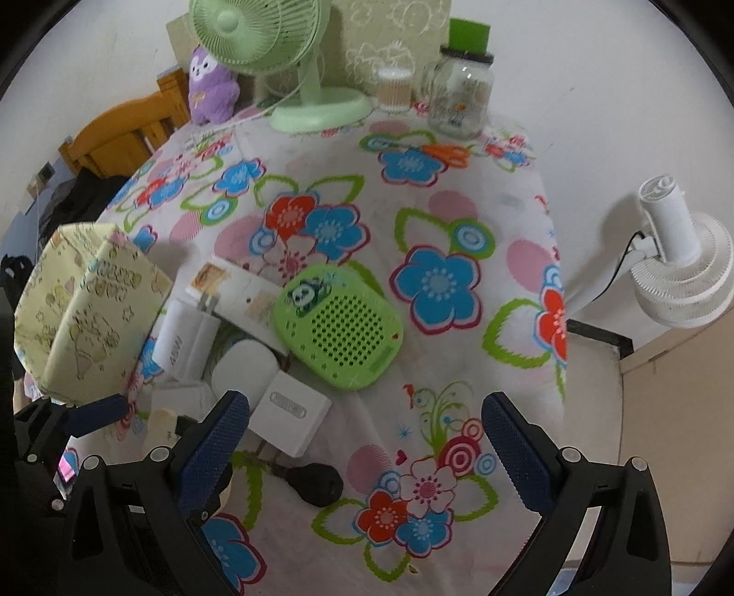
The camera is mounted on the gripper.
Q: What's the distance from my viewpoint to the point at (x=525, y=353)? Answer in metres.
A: About 0.201 m
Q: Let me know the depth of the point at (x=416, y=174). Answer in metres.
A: About 0.298 m
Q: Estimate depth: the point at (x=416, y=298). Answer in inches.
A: About 8.9 in
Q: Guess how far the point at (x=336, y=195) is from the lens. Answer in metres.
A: About 0.284 m
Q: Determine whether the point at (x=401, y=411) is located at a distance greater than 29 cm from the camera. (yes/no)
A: No
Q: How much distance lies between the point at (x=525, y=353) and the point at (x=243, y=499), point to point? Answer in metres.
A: About 0.246 m
